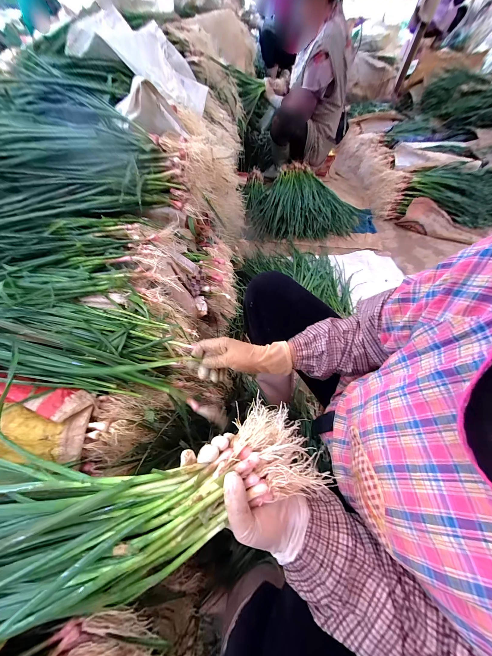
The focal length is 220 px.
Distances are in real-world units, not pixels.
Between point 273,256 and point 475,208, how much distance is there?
1.237m

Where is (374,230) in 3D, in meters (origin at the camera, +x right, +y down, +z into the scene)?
(0.748, -0.563, 1.289)

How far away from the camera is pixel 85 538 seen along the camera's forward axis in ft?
0.739

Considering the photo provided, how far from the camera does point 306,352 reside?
1.291ft

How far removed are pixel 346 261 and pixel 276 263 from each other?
397mm

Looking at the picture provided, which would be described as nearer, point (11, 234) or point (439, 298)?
point (439, 298)

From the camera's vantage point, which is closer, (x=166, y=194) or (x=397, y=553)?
(x=397, y=553)

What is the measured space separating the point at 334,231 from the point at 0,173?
4.248 ft

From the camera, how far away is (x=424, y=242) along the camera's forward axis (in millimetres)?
1254

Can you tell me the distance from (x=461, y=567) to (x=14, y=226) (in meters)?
0.873

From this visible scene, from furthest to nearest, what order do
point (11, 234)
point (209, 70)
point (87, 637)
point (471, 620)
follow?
point (209, 70) → point (11, 234) → point (87, 637) → point (471, 620)

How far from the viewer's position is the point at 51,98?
1.711 ft

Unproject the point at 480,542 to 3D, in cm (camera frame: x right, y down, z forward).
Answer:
(17.8, 16.4, 16.4)

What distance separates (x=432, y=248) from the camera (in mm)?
1226

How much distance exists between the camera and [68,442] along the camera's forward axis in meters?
0.318

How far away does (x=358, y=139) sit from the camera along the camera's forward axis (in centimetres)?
155.0

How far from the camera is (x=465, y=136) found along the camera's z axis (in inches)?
58.96

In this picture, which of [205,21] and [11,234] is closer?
[11,234]

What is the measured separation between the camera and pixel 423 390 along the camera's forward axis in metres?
0.221

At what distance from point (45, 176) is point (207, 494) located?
71.2cm

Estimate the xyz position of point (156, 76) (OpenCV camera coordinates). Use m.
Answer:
(-0.252, -0.702, 0.619)

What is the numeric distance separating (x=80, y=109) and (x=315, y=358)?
770 mm

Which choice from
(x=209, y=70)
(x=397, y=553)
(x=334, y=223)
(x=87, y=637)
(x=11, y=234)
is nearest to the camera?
(x=397, y=553)
